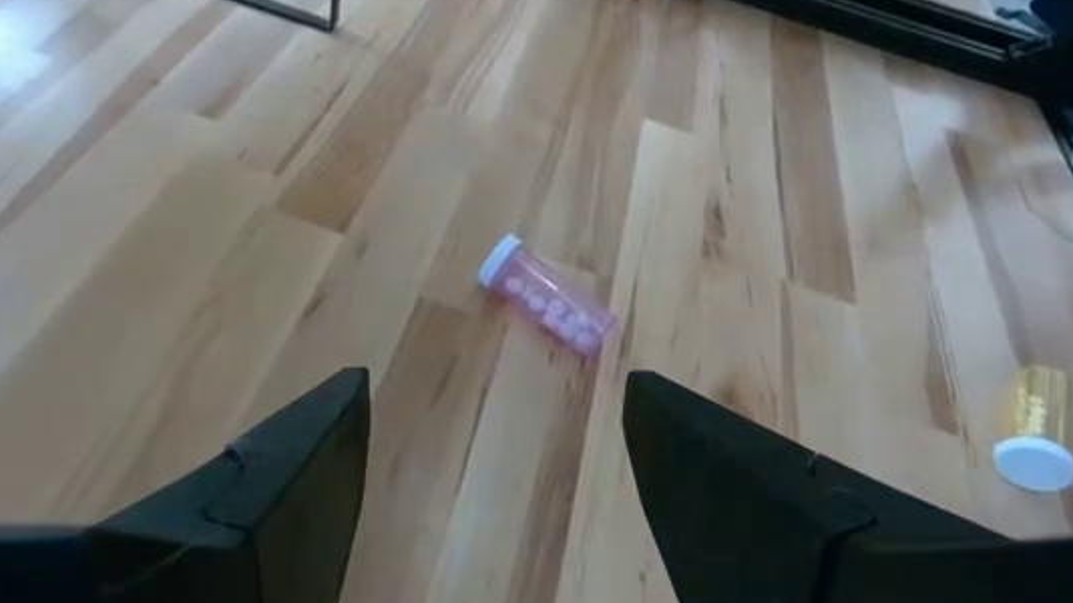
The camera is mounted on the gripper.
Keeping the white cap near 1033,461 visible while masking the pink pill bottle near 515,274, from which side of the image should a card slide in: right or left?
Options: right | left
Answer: left
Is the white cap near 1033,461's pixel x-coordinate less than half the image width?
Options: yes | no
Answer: no
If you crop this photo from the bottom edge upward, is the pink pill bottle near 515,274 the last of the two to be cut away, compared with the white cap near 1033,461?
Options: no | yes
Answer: yes
